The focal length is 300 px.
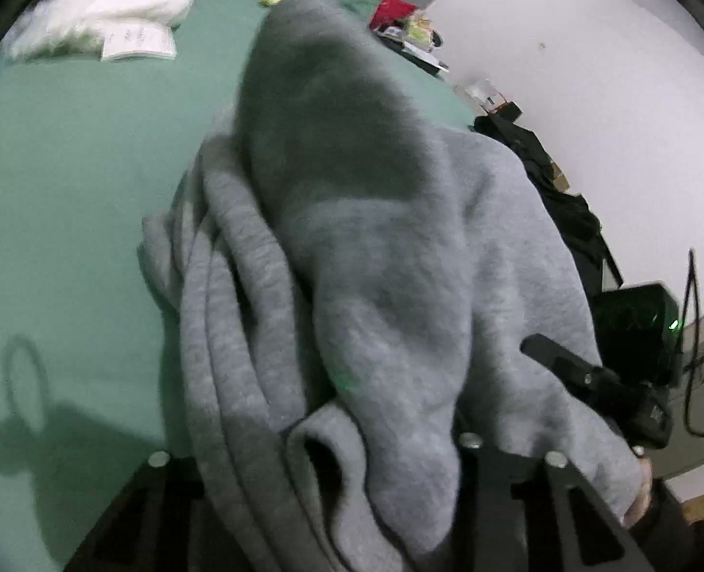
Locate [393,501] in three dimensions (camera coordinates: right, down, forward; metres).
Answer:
(0.009, 0.050, 0.055)

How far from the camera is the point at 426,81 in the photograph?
2.590ft

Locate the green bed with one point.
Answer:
(68, 171)

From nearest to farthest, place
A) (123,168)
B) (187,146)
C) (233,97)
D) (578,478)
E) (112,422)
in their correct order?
(578,478) < (112,422) < (123,168) < (187,146) < (233,97)

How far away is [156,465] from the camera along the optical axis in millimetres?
59

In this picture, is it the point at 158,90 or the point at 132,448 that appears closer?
the point at 132,448

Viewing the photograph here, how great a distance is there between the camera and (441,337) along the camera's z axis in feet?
0.224

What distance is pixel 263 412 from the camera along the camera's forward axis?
67 millimetres

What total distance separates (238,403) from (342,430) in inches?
1.07

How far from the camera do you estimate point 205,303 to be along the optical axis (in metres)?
0.081

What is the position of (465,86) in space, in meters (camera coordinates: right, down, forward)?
(0.857, -1.557, 1.801)

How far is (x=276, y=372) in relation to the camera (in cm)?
7.3

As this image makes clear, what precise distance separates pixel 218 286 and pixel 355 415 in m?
0.055

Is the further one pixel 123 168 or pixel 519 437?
pixel 123 168

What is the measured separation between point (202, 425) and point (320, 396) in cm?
3.3

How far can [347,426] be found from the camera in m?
0.062

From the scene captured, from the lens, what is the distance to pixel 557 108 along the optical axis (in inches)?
65.22

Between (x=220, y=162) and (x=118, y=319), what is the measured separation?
72mm
